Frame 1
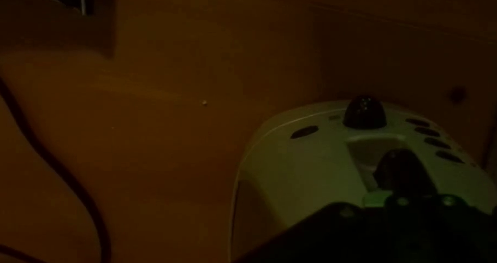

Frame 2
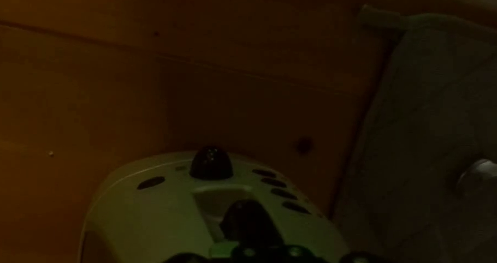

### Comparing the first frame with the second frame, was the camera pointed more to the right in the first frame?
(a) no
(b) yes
a

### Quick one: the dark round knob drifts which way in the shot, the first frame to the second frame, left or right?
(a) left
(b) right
a

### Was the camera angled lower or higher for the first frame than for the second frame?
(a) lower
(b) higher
a

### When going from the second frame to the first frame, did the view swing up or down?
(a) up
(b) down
b

